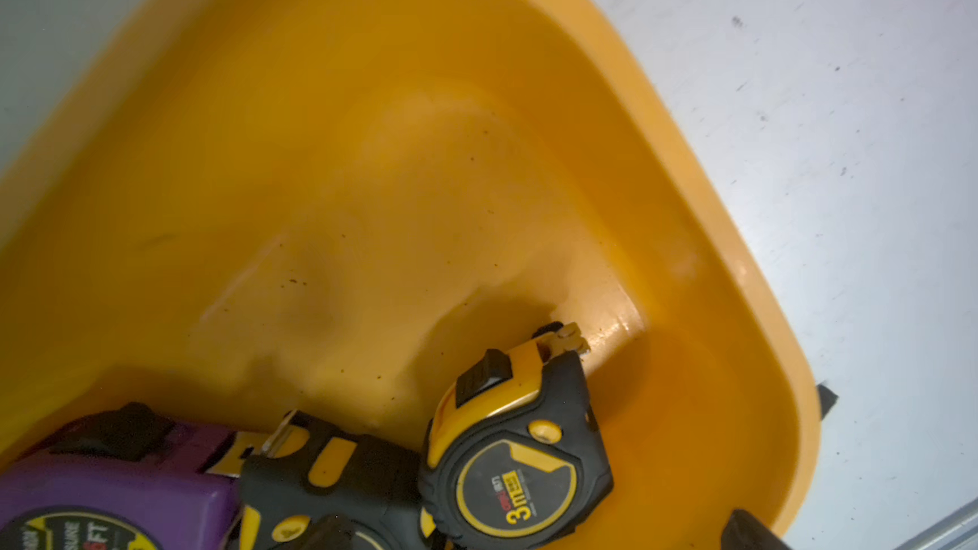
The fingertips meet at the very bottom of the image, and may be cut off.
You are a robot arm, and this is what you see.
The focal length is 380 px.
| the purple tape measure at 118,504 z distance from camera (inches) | 4.4 |
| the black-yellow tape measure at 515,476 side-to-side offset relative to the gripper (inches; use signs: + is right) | -0.3 |
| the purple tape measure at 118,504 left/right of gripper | left |
